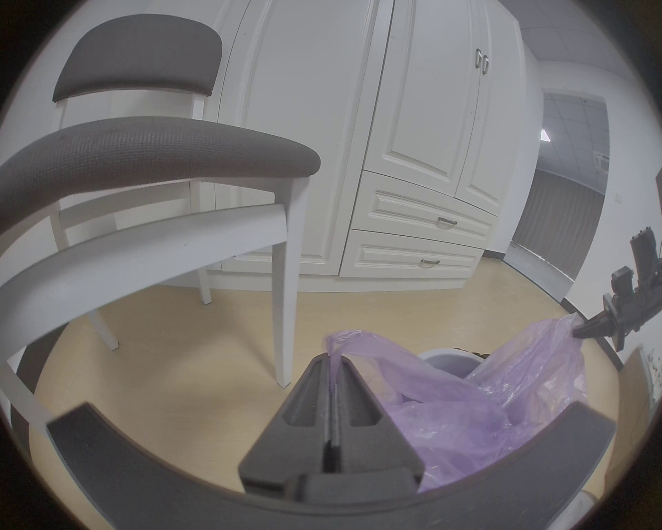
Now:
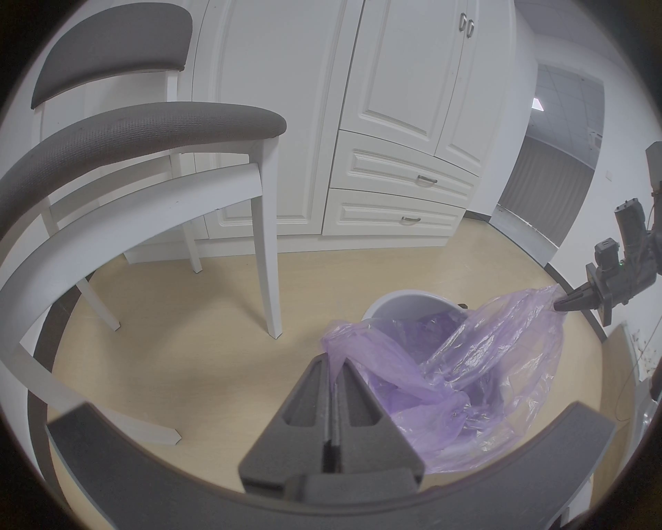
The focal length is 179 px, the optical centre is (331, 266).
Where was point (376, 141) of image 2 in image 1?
[398, 182]
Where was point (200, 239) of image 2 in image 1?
[213, 270]
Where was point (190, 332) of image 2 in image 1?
[192, 368]
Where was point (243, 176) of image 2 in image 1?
[268, 217]
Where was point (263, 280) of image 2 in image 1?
[278, 329]
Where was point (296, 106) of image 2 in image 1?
[321, 144]
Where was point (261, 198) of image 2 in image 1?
[285, 243]
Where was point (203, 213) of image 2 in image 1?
[217, 259]
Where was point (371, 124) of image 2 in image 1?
[394, 165]
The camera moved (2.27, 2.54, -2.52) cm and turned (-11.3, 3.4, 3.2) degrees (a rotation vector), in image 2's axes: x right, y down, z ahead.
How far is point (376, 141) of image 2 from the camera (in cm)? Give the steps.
Same point in image 1: (398, 182)
Lens distortion: too large to triangulate
Depth ≈ 48.5 cm
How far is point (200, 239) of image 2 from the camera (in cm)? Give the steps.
Same point in image 1: (213, 270)
Lens distortion: too large to triangulate
Depth ≈ 52.9 cm
